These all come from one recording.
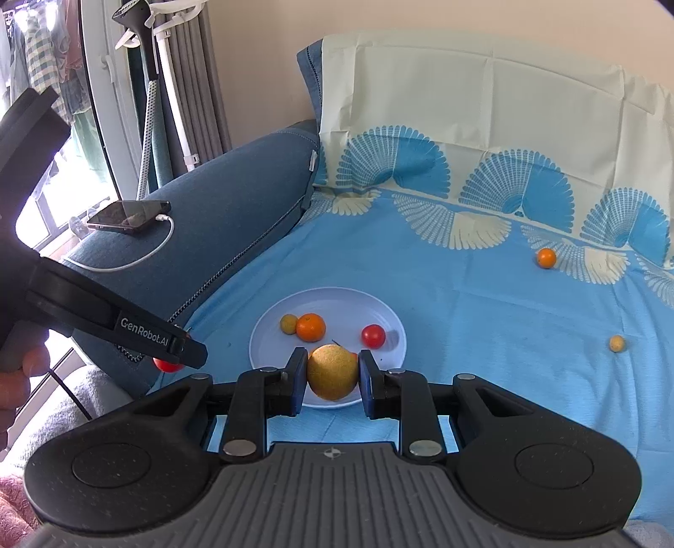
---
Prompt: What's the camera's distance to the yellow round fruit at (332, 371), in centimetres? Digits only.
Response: 12.5

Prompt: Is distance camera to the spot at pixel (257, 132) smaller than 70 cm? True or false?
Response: false

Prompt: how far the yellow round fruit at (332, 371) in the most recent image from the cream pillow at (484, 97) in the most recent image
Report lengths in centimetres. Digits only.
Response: 65.2

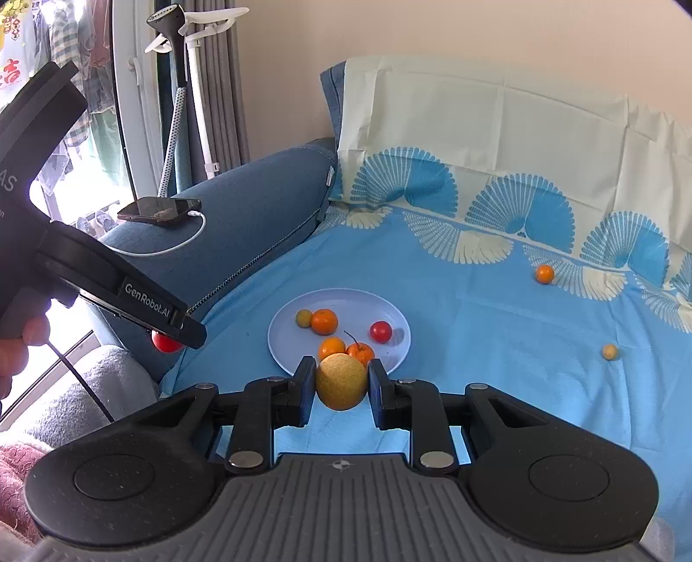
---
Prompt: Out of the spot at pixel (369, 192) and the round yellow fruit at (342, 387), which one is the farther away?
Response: spot at pixel (369, 192)

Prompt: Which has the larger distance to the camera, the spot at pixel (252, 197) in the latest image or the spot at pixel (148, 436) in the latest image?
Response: spot at pixel (252, 197) in the latest image

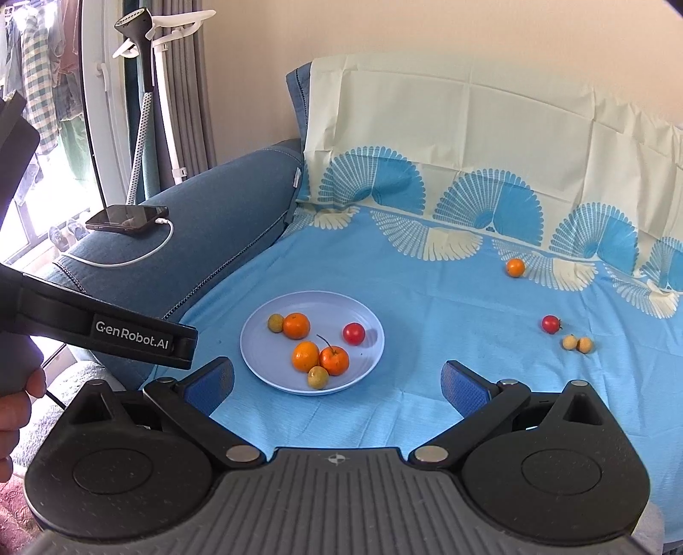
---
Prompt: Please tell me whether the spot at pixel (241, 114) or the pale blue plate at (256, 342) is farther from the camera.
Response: spot at pixel (241, 114)

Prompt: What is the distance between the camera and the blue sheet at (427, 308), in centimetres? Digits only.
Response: 51.2

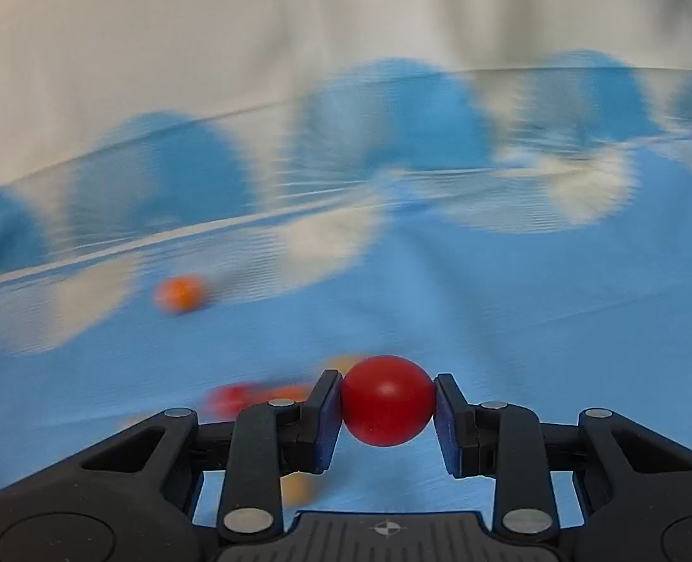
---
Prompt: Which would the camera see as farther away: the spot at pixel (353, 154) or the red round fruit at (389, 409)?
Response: spot at pixel (353, 154)

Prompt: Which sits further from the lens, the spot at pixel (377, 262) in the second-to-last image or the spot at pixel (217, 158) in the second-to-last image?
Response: spot at pixel (217, 158) in the second-to-last image

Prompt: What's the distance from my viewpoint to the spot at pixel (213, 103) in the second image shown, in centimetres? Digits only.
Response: 89.1

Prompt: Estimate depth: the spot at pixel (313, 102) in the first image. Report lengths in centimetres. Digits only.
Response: 71.1

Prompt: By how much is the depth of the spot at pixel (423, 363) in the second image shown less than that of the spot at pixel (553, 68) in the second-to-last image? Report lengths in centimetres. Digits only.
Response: 8.7

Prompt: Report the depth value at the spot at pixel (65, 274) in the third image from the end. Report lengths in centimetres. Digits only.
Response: 8.9

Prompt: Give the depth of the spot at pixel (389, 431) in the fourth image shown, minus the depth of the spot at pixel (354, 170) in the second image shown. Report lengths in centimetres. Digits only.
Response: -62.6

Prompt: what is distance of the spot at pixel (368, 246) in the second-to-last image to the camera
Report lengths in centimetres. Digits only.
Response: 65.1

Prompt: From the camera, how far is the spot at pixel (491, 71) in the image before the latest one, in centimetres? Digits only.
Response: 54.3

